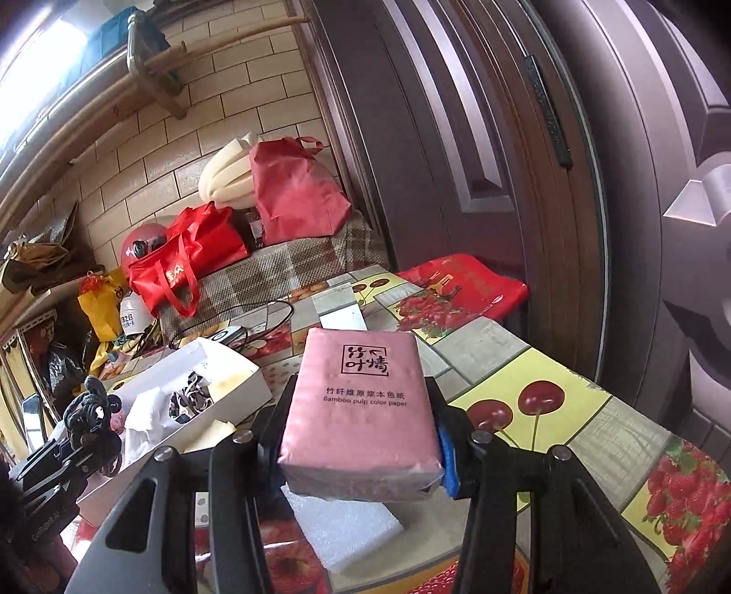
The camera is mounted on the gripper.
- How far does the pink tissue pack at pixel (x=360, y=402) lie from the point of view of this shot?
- approximately 9.0 cm
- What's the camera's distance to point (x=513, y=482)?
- approximately 5.4 cm
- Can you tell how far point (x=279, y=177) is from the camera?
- approximately 70.0 cm
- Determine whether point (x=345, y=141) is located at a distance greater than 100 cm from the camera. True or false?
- false
